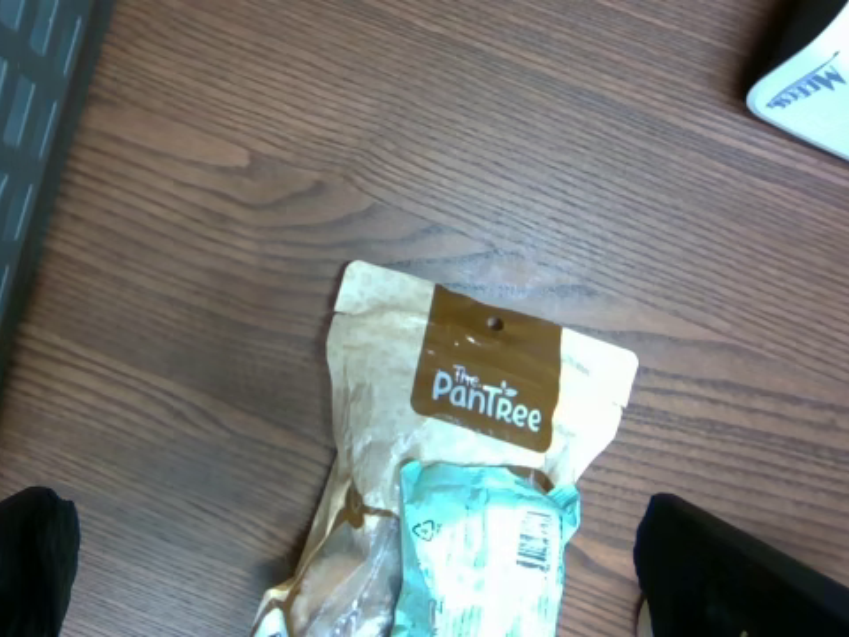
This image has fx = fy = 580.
To come in line with the gripper, should the brown snack bag at <471, 386> be moved right or left in this photo? -> Left
To reach the brown snack bag at <471, 386> in this image, which way should the barcode go vertically? -> Up
To avoid the barcode, does the gripper go right or left? -> Left
Would the gripper's fingertips stop short of the brown snack bag at <471, 386> on a forward move of 30 cm? -> No
